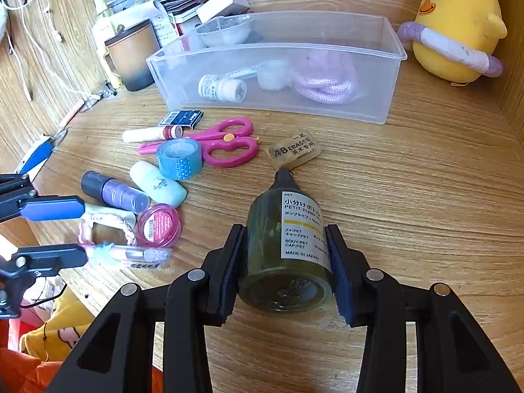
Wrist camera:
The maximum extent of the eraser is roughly 4.1 cm.
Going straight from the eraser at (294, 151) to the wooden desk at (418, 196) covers 10.1 cm.
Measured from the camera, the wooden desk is 14.9 cm away.
